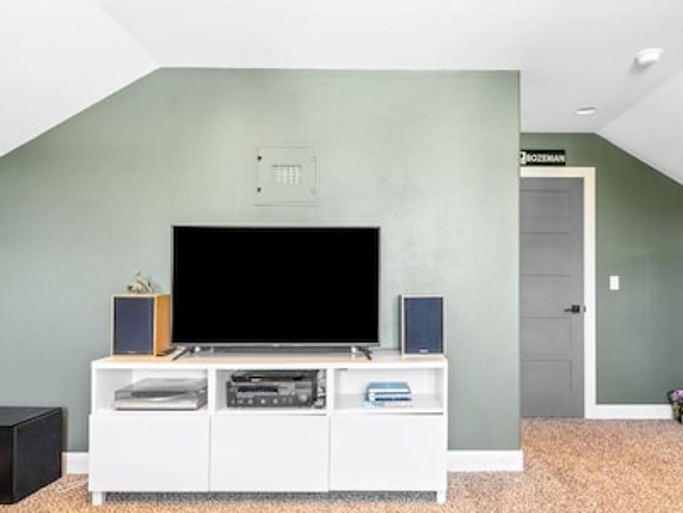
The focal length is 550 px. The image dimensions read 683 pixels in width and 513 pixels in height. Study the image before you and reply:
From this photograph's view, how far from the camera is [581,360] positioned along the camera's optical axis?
4.28 metres

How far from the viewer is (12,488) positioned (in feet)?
8.98

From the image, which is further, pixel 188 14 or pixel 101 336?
pixel 101 336

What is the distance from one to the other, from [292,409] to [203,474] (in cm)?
52

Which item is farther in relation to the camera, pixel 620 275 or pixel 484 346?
pixel 620 275

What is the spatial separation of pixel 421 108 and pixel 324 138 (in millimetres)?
588

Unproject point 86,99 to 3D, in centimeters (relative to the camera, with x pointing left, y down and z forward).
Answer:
(141, -87, 326)

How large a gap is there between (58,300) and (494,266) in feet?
8.19

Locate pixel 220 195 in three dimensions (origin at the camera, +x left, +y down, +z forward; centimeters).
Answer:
(68, -35, 328)

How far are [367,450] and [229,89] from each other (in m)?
2.15

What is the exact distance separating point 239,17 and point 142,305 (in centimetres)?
151

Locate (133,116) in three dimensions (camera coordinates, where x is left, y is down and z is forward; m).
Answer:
(1.18, -0.80, 3.33)

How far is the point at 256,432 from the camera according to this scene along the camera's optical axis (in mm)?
2684

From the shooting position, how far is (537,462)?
10.4ft

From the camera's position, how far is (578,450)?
3370 millimetres

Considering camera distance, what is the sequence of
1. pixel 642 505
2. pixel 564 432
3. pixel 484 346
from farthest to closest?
pixel 564 432 → pixel 484 346 → pixel 642 505

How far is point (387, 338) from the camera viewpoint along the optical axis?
10.3 feet

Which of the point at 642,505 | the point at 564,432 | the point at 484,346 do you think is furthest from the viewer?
the point at 564,432

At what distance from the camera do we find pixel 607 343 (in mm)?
4256

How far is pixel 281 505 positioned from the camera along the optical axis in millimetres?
2645

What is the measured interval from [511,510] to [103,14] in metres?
3.02

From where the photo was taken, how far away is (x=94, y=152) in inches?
131
